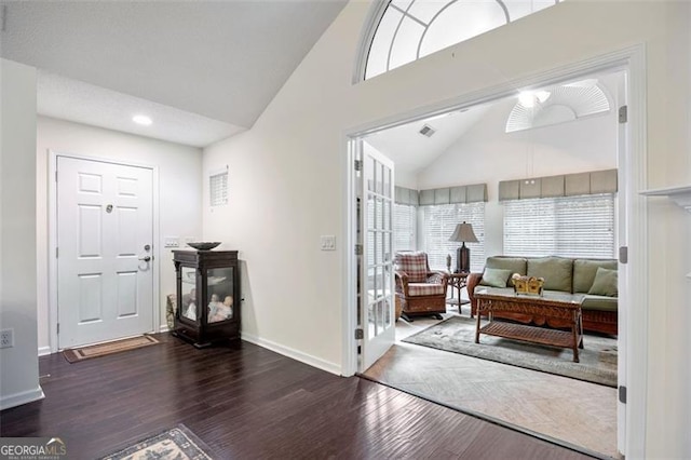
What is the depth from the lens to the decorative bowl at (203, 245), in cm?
384.4
